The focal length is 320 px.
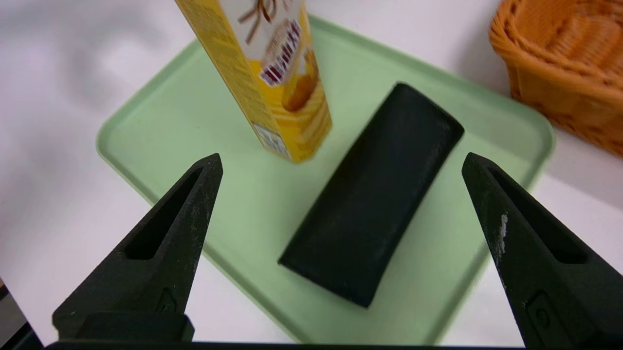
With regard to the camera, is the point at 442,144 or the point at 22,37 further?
the point at 22,37

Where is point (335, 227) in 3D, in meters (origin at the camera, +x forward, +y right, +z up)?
(0.226, 0.015, -0.036)

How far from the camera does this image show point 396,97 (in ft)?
0.861

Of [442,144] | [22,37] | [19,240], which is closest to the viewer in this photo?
[442,144]

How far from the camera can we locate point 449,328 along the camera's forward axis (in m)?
0.223

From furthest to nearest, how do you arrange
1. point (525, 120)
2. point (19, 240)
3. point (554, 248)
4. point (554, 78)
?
1. point (19, 240)
2. point (525, 120)
3. point (554, 78)
4. point (554, 248)

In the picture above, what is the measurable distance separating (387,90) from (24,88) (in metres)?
0.461

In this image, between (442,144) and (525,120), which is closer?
(442,144)

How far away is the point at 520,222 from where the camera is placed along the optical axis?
0.082 m

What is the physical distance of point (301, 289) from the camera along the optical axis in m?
0.248

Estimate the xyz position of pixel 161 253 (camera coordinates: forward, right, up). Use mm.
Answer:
(74, -36, -18)

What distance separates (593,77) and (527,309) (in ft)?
0.616

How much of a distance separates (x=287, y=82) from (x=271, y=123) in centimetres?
4.2

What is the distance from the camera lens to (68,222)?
0.311 metres

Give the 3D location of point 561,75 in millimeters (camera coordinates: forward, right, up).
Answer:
(197, 156, 64)

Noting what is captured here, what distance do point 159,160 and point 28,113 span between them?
0.696ft

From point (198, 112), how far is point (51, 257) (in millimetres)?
198

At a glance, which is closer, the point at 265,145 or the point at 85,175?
the point at 265,145

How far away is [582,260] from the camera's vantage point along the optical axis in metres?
0.073

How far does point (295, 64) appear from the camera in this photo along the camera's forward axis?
0.208 m

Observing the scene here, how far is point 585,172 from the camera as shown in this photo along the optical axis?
25.3cm

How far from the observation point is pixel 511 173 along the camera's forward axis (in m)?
0.260

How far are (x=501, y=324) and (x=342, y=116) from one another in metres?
0.213
